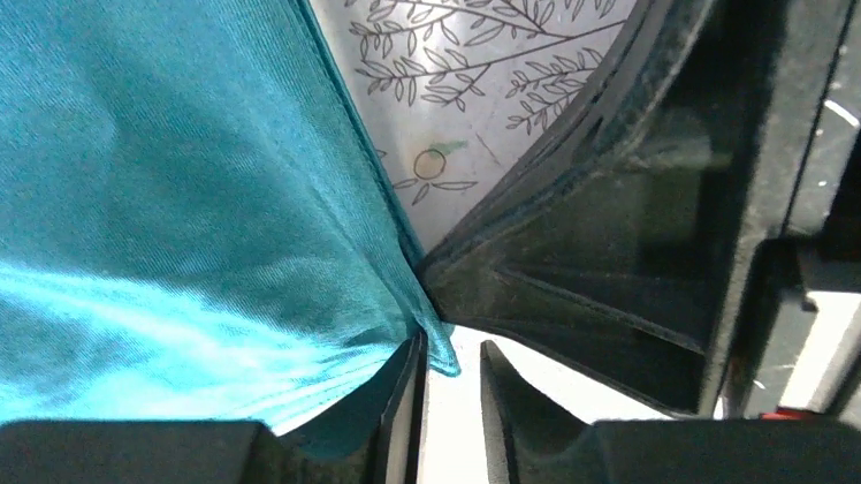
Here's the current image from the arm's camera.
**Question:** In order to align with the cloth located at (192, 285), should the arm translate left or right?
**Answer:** Hmm, left.

